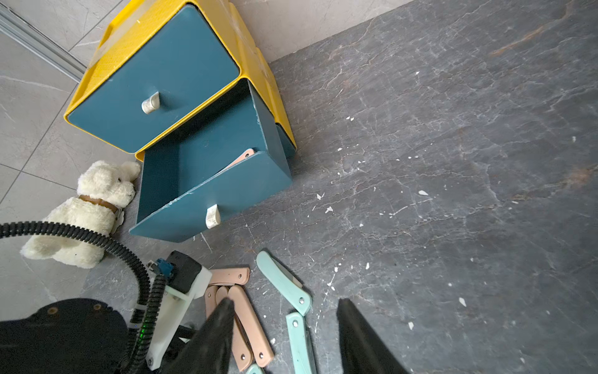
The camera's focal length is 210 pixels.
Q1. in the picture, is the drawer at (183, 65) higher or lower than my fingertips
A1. higher

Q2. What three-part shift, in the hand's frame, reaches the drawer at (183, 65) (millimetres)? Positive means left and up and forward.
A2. +105, +96, +172

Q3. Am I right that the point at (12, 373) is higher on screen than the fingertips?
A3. no

